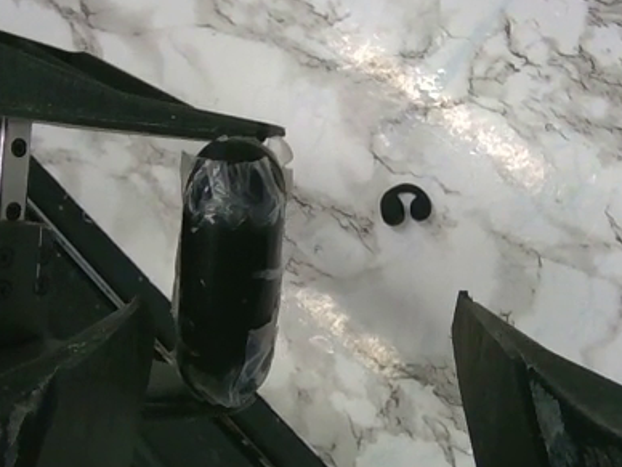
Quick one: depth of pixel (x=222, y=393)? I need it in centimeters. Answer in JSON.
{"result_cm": 15.1}
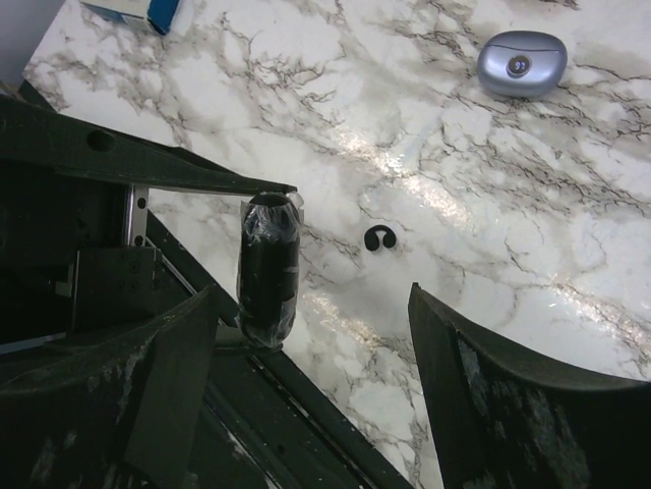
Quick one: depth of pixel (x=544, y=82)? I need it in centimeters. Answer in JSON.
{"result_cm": 29.3}
